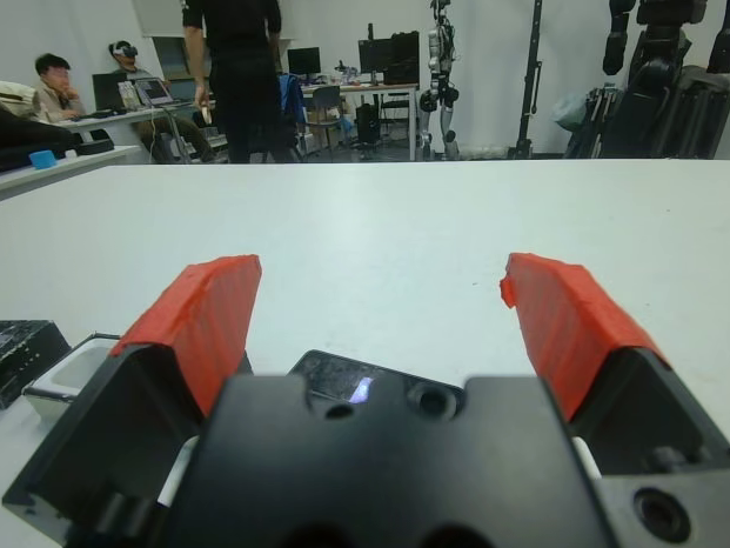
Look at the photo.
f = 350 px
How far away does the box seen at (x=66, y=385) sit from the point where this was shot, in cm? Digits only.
18.6

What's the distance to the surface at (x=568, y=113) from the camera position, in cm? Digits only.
251.0

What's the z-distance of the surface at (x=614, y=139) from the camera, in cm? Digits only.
159.6

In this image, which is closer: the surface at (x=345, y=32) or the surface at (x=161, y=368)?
surface at (x=161, y=368)

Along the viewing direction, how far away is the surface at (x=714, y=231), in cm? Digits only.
31.6

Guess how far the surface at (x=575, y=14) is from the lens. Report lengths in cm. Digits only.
244.9

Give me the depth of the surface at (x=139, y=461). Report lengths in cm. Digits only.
7.0

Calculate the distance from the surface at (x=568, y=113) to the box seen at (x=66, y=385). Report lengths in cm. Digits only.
307.4

